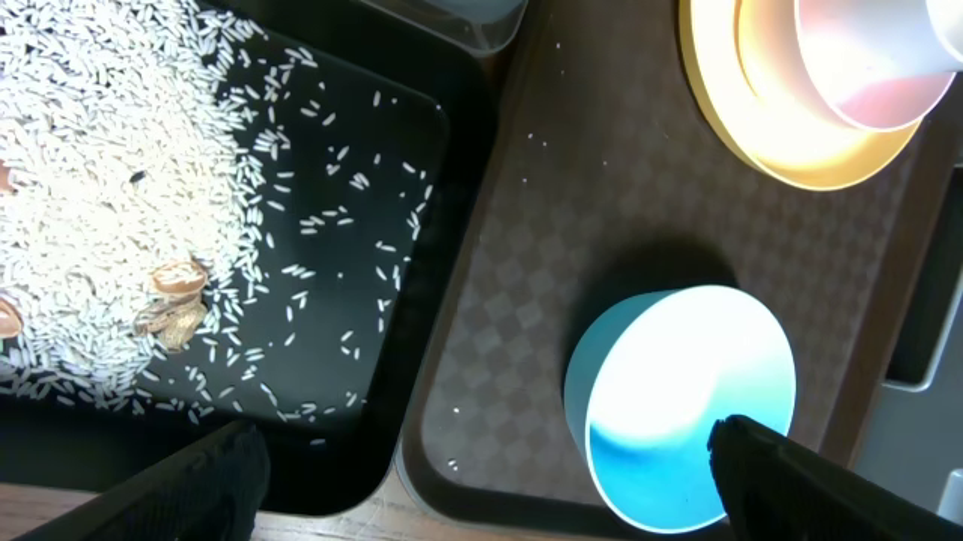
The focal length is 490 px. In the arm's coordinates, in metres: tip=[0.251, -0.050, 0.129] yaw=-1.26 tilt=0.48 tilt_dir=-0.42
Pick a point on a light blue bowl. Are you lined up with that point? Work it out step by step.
Light blue bowl: at (686, 404)
Going straight down, the gripper lands at: (384, 315)
Gap right in the picture ≈ 0.169 m
Gap up in the picture ≈ -0.060 m
Picture right, in the arm's axes = (cos(yaw), sin(yaw)) = (cos(-1.26), sin(-1.26)) = (0.306, -0.952)
Picture up, in the arm's axes = (-sin(yaw), cos(yaw)) = (0.952, 0.306)
Move = gap right × picture right + gap up × picture up = 0.169 × (0.306, -0.952) + (-0.060) × (0.952, 0.306) = (-0.005, -0.179) m
New position = tip + move = (0.251, -0.050) + (-0.005, -0.179) = (0.246, -0.229) m
Length of the move = √((-0.005)² + (-0.179)²) = 0.179 m
Lined up (within 0.02 m)? 0.179 ≥ 0.02, so no
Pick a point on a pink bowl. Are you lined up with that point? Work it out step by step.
Pink bowl: at (880, 68)
Going straight down, the gripper lands at: (384, 315)
Gap right in the picture ≈ 0.215 m
Gap up in the picture ≈ 0.114 m
Picture right, in the arm's axes = (cos(yaw), sin(yaw)) = (cos(-1.26), sin(-1.26)) = (0.306, -0.952)
Picture up, in the arm's axes = (-sin(yaw), cos(yaw)) = (0.952, 0.306)
Move = gap right × picture right + gap up × picture up = 0.215 × (0.306, -0.952) + 0.114 × (0.952, 0.306) = (0.174, -0.170) m
New position = tip + move = (0.251, -0.050) + (0.174, -0.170) = (0.425, -0.220) m
Length of the move = √(0.174² + (-0.170)²) = 0.243 m
Lined up (within 0.02 m)? 0.243 ≥ 0.02, so no
